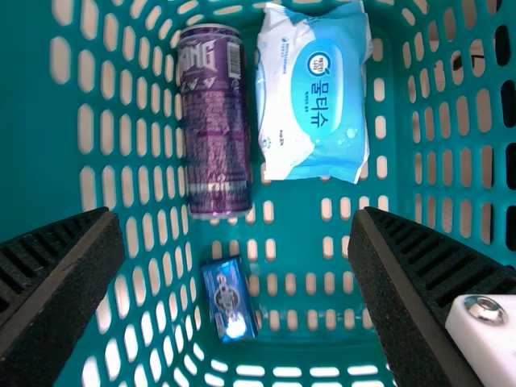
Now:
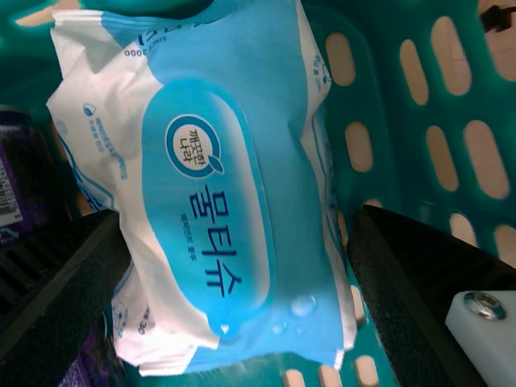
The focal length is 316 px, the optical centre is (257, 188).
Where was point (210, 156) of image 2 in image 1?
[326, 68]
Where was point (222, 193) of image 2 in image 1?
[327, 83]
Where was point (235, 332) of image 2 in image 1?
[321, 142]
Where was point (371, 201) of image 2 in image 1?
[380, 116]
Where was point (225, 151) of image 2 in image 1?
[333, 67]
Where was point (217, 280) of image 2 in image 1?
[316, 120]
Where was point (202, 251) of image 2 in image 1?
[311, 108]
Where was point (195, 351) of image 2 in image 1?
[300, 152]
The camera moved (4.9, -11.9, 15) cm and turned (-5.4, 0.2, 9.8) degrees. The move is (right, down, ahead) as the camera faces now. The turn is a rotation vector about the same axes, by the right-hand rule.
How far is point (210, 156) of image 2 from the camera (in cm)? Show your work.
Same point in image 1: (326, 68)
Lens distortion: small
Corrected for the turn = (326, 68) rotated by (5.4, -0.2, -9.8) degrees = (303, 22)
Disparity in y = 22 - 156 = -134 px
Pixels from centre = 22 - 188 = -166 px
Depth = (focal length · move down - pixels from centre · move ahead) / disparity = (316 · (-11.9) - (-166) · 15) / (-134) = (-3760.4 - (-2490)) / (-134) = -1270.4 / (-134) = 9.5 cm
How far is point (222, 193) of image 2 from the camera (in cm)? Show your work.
Same point in image 1: (327, 83)
Lens distortion: small
Corrected for the turn = (327, 83) rotated by (5.4, -0.2, -9.8) degrees = (306, 38)
Disparity in y = 38 - 193 = -155 px
Pixels from centre = 38 - 188 = -150 px
Depth = (focal length · move down - pixels from centre · move ahead) / disparity = (316 · (-11.9) - (-150) · 15) / (-155) = (-3760.4 - (-2250)) / (-155) = -1510.4 / (-155) = 9.7 cm
